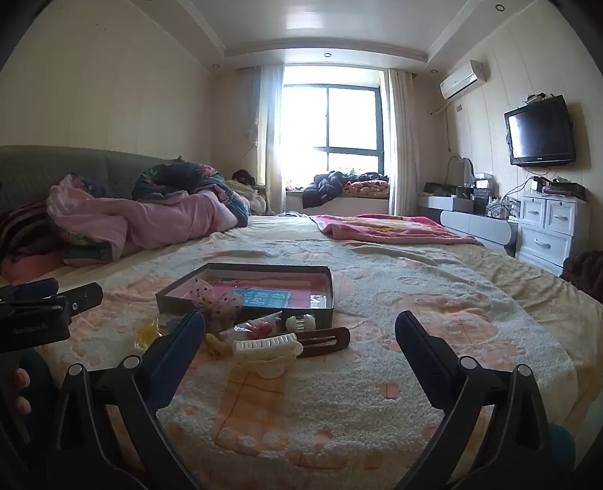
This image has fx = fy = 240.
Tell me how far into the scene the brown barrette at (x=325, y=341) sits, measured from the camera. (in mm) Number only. 274
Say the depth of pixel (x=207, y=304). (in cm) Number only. 31.1
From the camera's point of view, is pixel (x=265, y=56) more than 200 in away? No.
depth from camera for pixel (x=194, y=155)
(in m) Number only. 2.577
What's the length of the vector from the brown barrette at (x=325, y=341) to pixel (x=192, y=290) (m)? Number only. 0.205
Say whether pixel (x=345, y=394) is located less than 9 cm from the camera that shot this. No.
